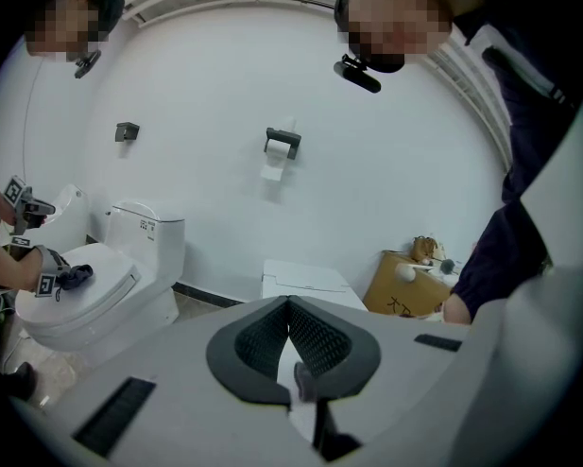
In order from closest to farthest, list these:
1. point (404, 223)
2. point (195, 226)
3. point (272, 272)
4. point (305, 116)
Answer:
point (272, 272)
point (305, 116)
point (195, 226)
point (404, 223)

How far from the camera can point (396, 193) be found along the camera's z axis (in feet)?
2.535

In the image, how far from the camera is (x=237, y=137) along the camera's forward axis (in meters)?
0.635

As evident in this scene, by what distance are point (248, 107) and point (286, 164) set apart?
1.290ft

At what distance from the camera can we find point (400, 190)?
2.527ft

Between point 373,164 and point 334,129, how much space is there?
304 millimetres

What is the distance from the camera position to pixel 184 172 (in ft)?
2.130

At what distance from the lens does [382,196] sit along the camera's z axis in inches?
30.31

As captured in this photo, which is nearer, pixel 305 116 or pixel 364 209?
pixel 305 116

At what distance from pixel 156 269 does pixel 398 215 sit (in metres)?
1.298

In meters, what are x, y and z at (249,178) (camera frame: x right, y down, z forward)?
(-0.214, -0.286, 0.692)

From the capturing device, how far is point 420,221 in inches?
32.83

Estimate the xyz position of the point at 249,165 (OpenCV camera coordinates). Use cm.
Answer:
(-21.4, -34.9, 67.7)

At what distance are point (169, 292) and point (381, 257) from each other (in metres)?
1.274

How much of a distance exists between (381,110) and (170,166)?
1.336 meters

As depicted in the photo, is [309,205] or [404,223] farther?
[404,223]

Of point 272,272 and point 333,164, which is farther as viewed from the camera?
point 333,164

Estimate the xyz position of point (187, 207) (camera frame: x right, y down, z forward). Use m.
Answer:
(-0.589, -0.145, 0.695)

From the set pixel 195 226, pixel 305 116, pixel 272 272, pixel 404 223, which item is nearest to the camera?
pixel 272 272

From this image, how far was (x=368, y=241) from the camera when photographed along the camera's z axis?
2.712ft

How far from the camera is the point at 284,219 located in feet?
2.478

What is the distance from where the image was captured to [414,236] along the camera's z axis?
856 mm

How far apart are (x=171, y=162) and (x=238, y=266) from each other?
739 millimetres
